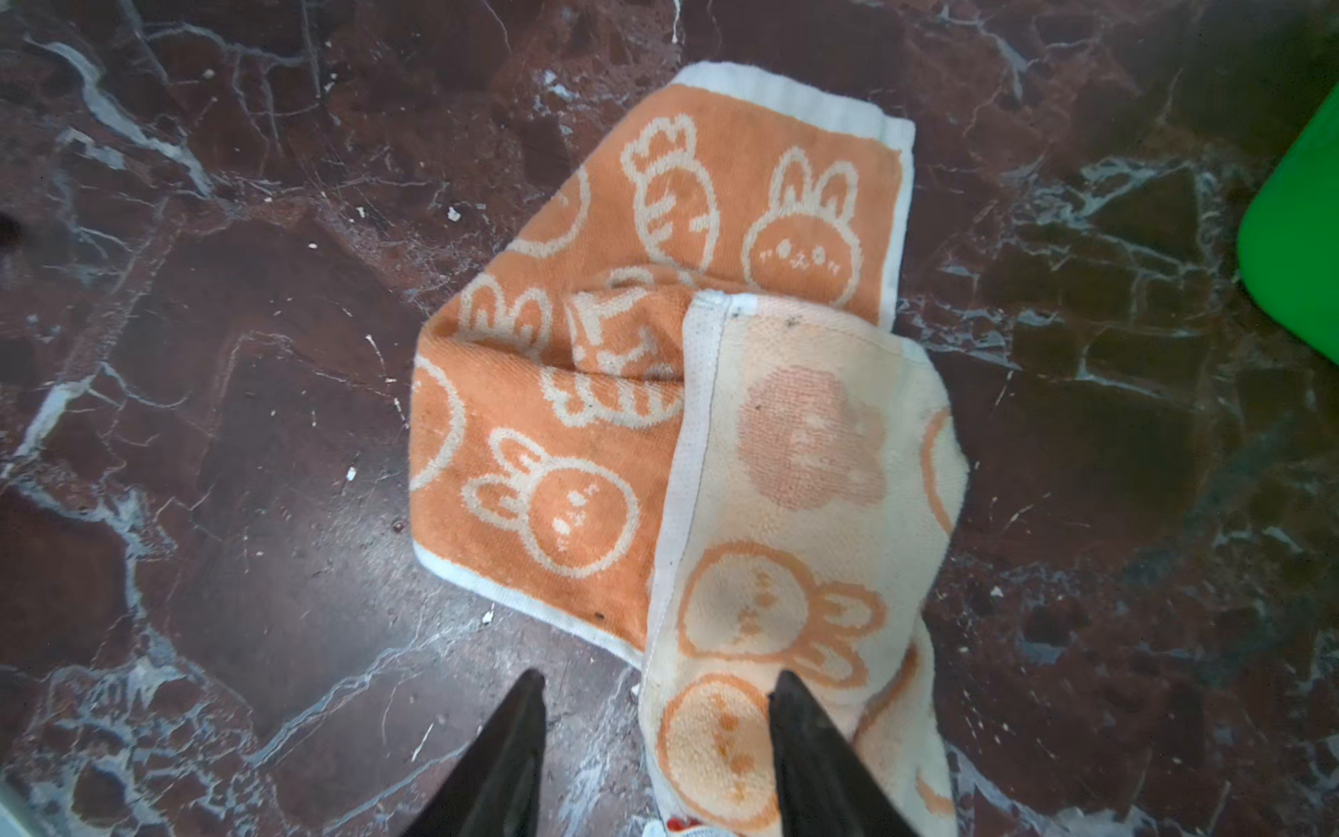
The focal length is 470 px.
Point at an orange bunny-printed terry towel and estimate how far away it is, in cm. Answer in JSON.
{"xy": [713, 245], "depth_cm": 19.9}
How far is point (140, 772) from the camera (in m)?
0.19
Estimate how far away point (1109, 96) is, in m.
0.20
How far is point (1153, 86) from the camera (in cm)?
20.2
